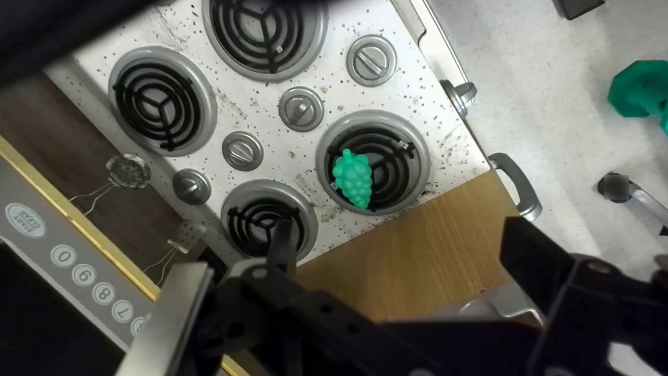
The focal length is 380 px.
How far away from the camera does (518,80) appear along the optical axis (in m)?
0.94

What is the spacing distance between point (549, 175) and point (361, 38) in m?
0.85

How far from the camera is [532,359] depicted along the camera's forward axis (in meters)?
0.07

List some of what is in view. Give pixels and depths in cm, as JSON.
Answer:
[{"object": "round black-coiled burner", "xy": [391, 167], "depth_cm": 44.8}]

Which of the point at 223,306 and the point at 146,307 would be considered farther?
the point at 146,307

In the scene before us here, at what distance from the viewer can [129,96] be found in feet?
1.53

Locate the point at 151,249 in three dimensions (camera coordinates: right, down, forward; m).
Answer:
(-0.231, 0.078, 0.488)

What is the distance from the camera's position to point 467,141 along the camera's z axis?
43.2cm

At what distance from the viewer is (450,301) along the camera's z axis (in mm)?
323

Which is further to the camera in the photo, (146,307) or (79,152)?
(79,152)

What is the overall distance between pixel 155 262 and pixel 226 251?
4.15 inches

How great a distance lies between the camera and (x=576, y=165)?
1010 millimetres

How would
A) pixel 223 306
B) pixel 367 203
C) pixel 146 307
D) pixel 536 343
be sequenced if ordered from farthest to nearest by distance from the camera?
pixel 367 203, pixel 146 307, pixel 223 306, pixel 536 343

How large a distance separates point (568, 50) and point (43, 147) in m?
1.02

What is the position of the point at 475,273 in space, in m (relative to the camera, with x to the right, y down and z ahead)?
(0.122, 0.074, 0.330)

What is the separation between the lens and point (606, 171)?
100.5 centimetres

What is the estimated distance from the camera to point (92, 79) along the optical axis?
0.47 m

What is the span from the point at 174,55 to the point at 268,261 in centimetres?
39.6
